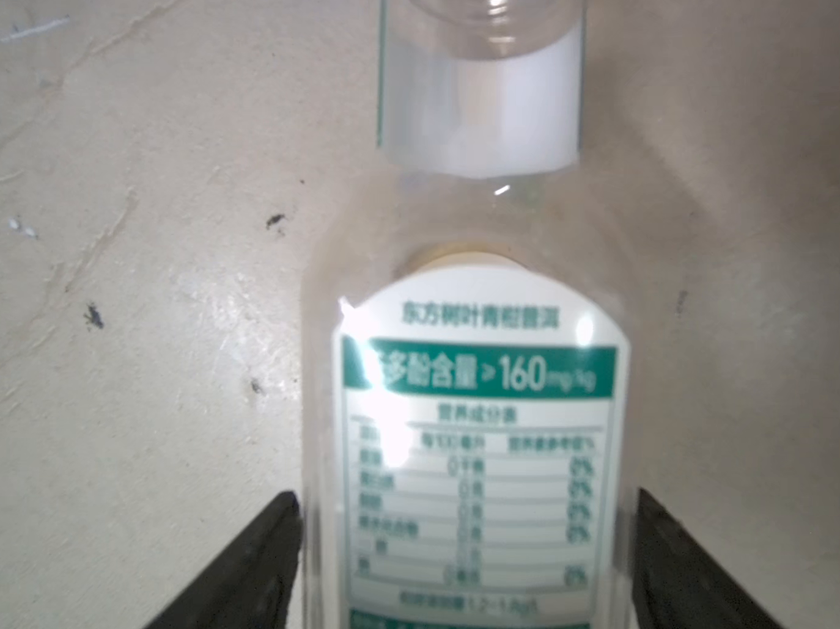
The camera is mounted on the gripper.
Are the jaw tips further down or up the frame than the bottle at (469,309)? down
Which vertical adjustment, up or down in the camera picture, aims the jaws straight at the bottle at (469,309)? up
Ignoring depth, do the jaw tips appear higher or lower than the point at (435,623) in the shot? higher
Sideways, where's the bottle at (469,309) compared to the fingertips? right 0.2 cm
